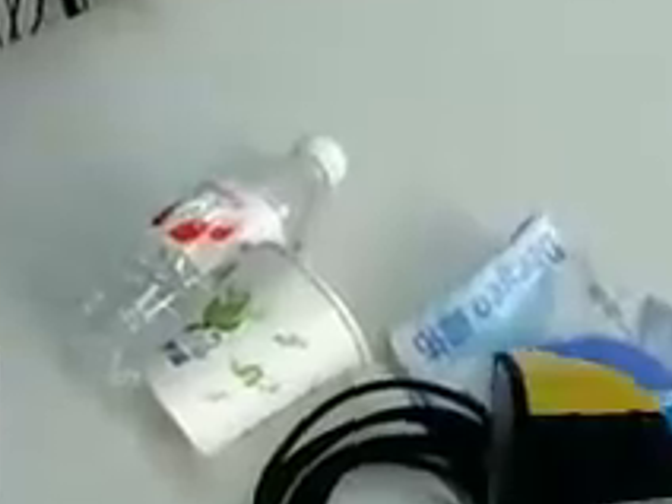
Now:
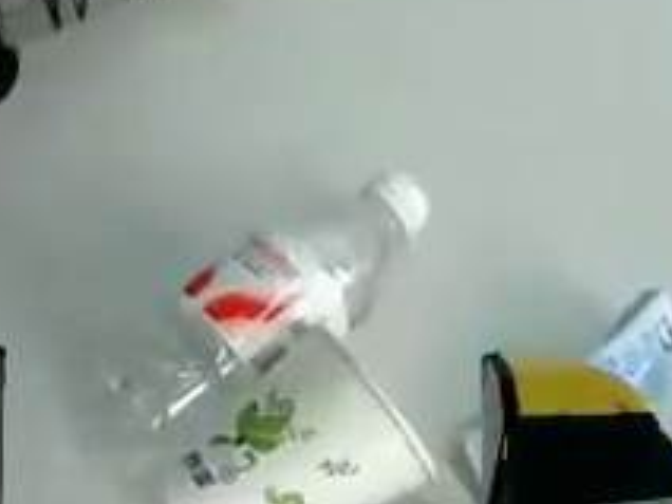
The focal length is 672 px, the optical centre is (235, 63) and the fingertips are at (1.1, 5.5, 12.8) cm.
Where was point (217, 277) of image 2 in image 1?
[178, 210]
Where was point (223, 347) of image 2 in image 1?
[186, 263]
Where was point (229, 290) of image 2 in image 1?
[189, 218]
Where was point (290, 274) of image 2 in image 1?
[238, 205]
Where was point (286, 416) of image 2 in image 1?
[244, 302]
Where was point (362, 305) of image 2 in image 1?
[295, 240]
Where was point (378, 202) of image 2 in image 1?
[307, 158]
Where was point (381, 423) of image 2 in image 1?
[323, 304]
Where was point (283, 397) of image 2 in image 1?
[240, 289]
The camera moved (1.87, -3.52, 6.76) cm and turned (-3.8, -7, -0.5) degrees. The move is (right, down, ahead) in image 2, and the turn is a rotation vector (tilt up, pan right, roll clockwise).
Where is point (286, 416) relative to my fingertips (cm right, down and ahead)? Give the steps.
Same point in image 1: (244, 302)
Lens distortion: too large to triangulate
Depth ≈ 19.7 cm
Right of the camera ≈ 1.7 cm
Down from the camera ≈ 11.5 cm
From the fingertips = (right, down, depth) - fingertips = (1.7, 11.5, 19.7) - (1.1, 5.5, 12.8) = (0.6, 6.0, 6.9) cm
Between the fingers? no
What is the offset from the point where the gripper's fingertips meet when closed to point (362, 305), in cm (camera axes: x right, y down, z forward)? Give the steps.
Same point in image 1: (295, 240)
Lens distortion: too large to triangulate
Depth ≈ 28.1 cm
Right of the camera ≈ 5.7 cm
Down from the camera ≈ 10.8 cm
From the fingertips = (right, down, depth) - fingertips = (5.7, 10.8, 28.1) - (1.1, 5.5, 12.8) = (4.6, 5.3, 15.3) cm
Between the fingers? no
